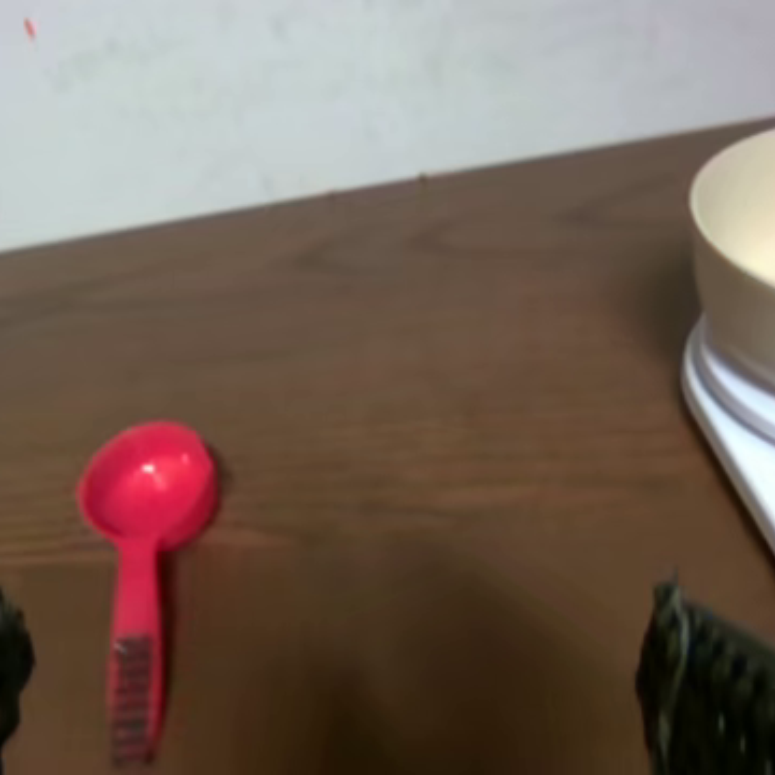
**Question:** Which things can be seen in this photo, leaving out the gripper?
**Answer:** Pinkish-red scoop, cream bowl, white base, brown wooden surface, pale wall

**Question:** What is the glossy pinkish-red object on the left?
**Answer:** A scoop

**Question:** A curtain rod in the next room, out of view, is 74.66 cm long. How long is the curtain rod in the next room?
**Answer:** 74.66 cm

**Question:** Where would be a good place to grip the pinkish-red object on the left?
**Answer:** By its narrow handle

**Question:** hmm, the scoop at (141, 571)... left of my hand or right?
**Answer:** left

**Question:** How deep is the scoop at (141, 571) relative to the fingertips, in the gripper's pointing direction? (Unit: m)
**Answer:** 0.171 meters

